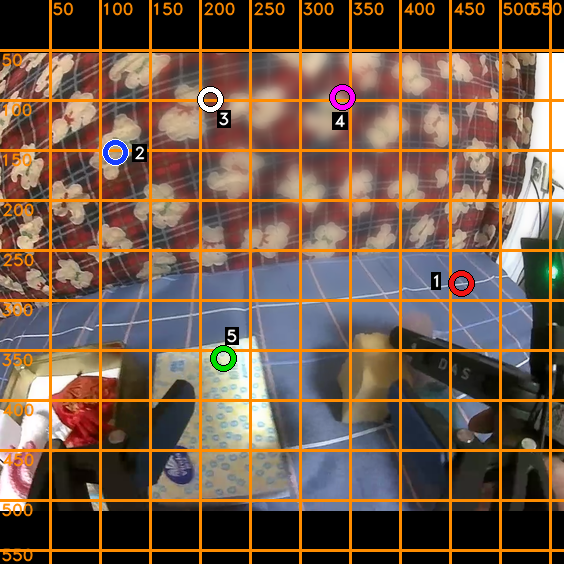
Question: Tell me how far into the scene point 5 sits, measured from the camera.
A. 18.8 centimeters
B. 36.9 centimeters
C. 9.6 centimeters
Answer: A. 18.8 centimeters

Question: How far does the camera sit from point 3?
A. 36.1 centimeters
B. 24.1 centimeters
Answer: B. 24.1 centimeters

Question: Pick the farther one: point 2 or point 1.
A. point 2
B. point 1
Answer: B. point 1

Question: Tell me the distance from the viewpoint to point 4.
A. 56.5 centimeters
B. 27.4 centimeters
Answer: B. 27.4 centimeters

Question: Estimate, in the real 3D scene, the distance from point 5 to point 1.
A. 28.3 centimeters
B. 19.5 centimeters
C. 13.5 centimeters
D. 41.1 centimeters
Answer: D. 41.1 centimeters

